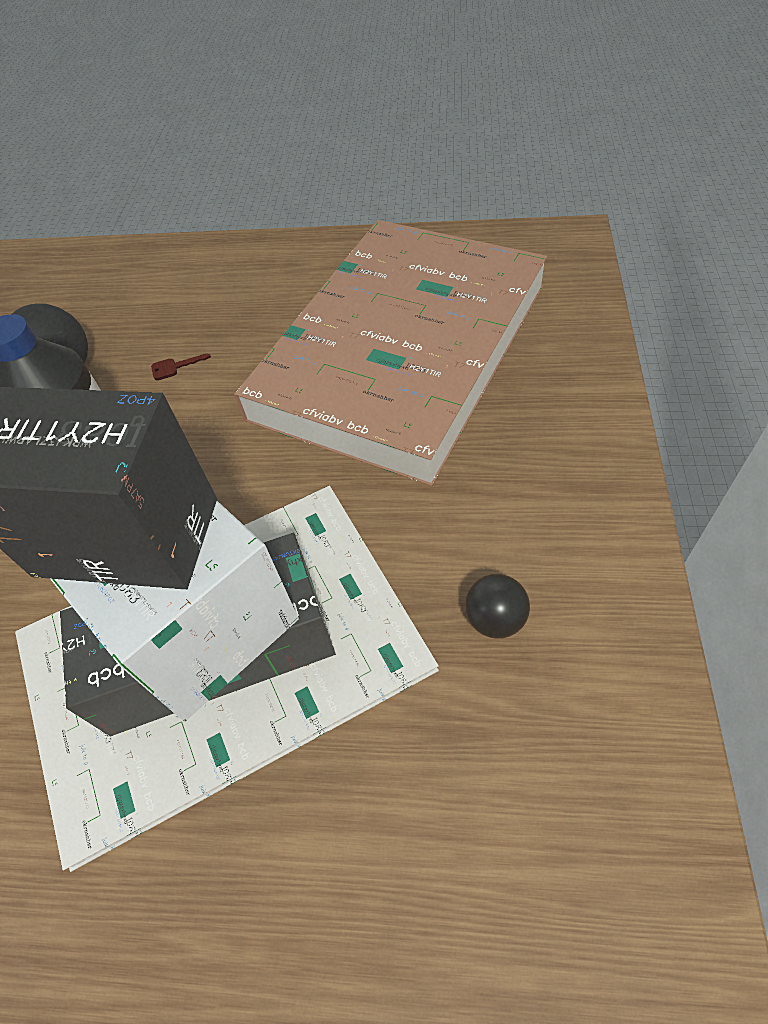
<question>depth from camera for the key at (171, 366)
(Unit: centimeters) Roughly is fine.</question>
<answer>About 58 cm.</answer>
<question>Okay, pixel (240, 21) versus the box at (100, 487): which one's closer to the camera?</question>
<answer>Pretty sure it's the box at (100, 487).</answer>
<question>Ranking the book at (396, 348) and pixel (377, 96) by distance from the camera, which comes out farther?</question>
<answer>Pixel (377, 96) lies farther out.</answer>
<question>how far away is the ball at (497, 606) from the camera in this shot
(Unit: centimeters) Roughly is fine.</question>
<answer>Maybe 38 cm.</answer>
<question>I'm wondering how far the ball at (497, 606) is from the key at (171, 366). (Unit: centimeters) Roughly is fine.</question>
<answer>It's about 37 cm.</answer>
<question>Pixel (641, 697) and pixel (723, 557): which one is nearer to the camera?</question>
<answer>That's pixel (641, 697).</answer>
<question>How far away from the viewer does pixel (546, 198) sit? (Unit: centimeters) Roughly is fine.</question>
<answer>Somewhere near 221 cm.</answer>
